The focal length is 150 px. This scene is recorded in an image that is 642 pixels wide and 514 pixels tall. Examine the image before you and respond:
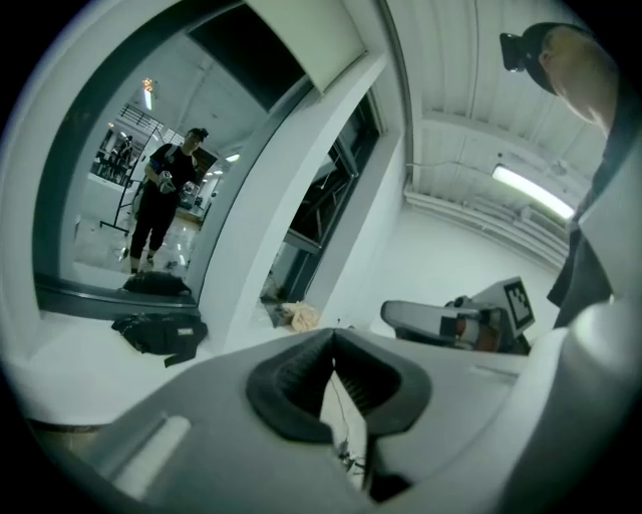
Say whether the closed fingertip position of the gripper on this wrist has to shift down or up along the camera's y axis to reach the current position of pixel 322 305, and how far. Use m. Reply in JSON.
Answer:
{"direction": "down", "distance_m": 0.368}

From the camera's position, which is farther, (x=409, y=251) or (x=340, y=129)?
(x=409, y=251)

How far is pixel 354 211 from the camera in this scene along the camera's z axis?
126.5cm

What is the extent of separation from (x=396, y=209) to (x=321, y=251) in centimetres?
156.5

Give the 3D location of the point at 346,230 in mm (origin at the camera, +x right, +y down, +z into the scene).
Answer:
(173, -212, 1262)

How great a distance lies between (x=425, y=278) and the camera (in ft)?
6.895

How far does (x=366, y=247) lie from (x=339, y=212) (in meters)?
0.469

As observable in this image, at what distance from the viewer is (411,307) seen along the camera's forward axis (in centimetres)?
13.2

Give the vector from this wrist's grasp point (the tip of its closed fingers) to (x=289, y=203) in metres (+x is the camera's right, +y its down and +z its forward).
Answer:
(-0.145, -0.248, 0.427)

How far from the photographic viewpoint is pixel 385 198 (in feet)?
4.825

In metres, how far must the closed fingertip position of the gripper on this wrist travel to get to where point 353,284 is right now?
1.566

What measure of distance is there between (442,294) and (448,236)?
0.947 metres

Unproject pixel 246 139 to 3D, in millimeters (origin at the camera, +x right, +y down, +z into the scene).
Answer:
(-1847, -2691, 2736)

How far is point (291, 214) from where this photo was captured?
0.565 m

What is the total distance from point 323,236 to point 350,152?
750 millimetres

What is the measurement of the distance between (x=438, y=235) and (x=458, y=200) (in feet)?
2.315

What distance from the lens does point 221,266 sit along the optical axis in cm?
59.7

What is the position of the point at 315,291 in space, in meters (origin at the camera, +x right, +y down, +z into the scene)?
(-0.092, 0.313, 1.274)

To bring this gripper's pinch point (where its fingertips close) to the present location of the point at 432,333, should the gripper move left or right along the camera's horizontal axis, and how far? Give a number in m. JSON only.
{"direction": "right", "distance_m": 0.090}

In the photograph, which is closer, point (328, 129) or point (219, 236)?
point (328, 129)

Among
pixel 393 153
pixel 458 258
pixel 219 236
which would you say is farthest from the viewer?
pixel 458 258

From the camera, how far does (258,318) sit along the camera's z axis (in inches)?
33.99

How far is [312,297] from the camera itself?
50.10 inches

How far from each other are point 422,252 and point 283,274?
2.136 metres

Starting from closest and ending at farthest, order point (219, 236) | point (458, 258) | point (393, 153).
point (219, 236) → point (393, 153) → point (458, 258)

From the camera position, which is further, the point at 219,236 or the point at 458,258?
the point at 458,258

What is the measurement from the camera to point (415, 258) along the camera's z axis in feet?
7.308
